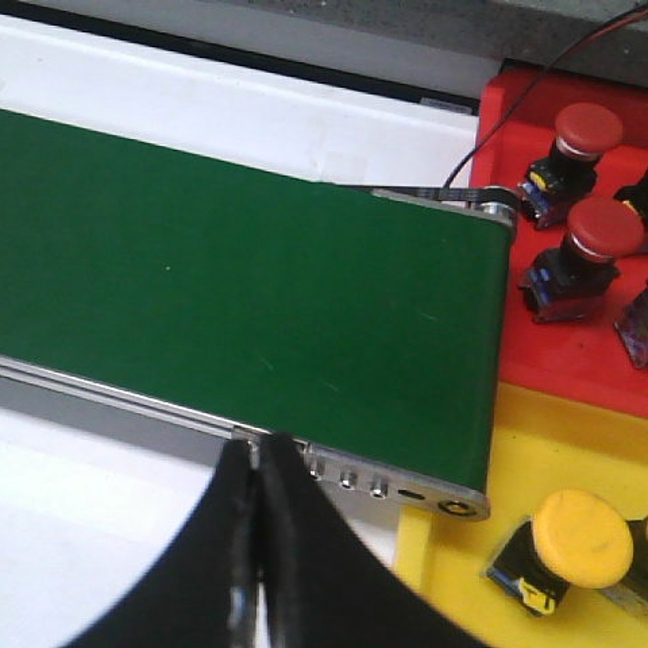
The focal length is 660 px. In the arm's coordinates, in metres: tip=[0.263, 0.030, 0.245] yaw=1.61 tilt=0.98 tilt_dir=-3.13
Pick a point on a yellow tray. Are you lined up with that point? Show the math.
Yellow tray: at (581, 432)
Where the gripper would land if lowered vertically: below the image
Gap right in the image: about 0.176 m
Gap up in the image: about 0.111 m
Image right, in the arm's axes = (cos(yaw), sin(yaw)) = (cos(1.61), sin(1.61)) = (-0.039, 0.999)
Image up, in the arm's axes = (-sin(yaw), cos(yaw)) = (-0.999, -0.039)
Move = gap right * image right + gap up * image up = 0.176 * (-0.039, 0.999) + 0.111 * (-0.999, -0.039) = (-0.118, 0.171) m
Target = tip + move = (0.263, 0.030) + (-0.118, 0.171) = (0.145, 0.201) m
Distance to move = sqrt((-0.118)^2 + 0.171^2) = 0.208 m
Lined up (within 0.02 m)? 0.208 >= 0.02, so no
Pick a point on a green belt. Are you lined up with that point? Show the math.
Green belt: at (161, 257)
Where the gripper would land if lowered vertically: below the image
Gap right in the image: about -0.045 m
Gap up in the image: about 0.179 m
Image right, in the arm's axes = (cos(yaw), sin(yaw)) = (cos(1.61), sin(1.61)) = (-0.039, 0.999)
Image up, in the arm's axes = (-sin(yaw), cos(yaw)) = (-0.999, -0.039)
Move = gap right * image right + gap up * image up = -0.045 * (-0.039, 0.999) + 0.179 * (-0.999, -0.039) = (-0.177, -0.052) m
Target = tip + move = (0.263, 0.030) + (-0.177, -0.052) = (0.086, -0.022) m
Distance to move = sqrt((-0.177)^2 + (-0.052)^2) = 0.184 m
Lined up (within 0.02 m)? 0.184 >= 0.02, so no
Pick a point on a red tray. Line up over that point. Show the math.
Red tray: at (594, 353)
Where the gripper would land if lowered vertically: below the image
Gap right in the image: about 0.204 m
Gap up in the image: about 0.165 m
Image right, in the arm's axes = (cos(yaw), sin(yaw)) = (cos(1.61), sin(1.61)) = (-0.039, 0.999)
Image up, in the arm's axes = (-sin(yaw), cos(yaw)) = (-0.999, -0.039)
Move = gap right * image right + gap up * image up = 0.204 * (-0.039, 0.999) + 0.165 * (-0.999, -0.039) = (-0.173, 0.197) m
Target = tip + move = (0.263, 0.030) + (-0.173, 0.197) = (0.090, 0.227) m
Distance to move = sqrt((-0.173)^2 + 0.197^2) = 0.262 m
Already lined up (within 0.02 m)? 0.262 >= 0.02, so no
